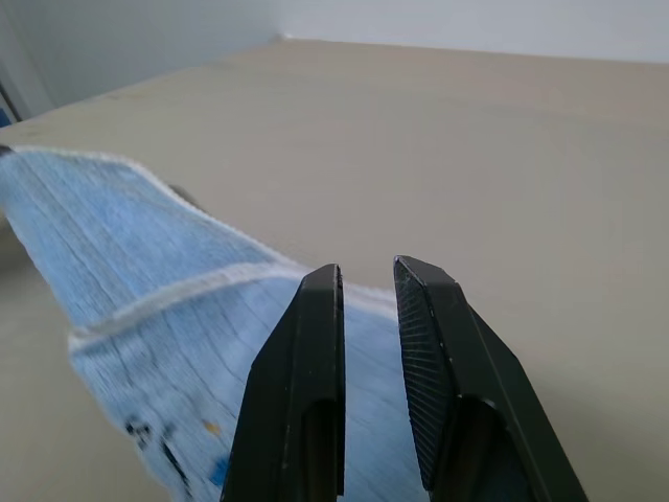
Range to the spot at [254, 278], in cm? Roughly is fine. 20 cm
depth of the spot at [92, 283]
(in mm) 217 mm
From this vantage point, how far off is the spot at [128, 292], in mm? 208 mm
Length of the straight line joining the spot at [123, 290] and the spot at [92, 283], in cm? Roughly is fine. 2 cm
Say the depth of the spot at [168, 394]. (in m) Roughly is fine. 0.17 m
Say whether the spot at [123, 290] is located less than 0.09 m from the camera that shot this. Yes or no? no
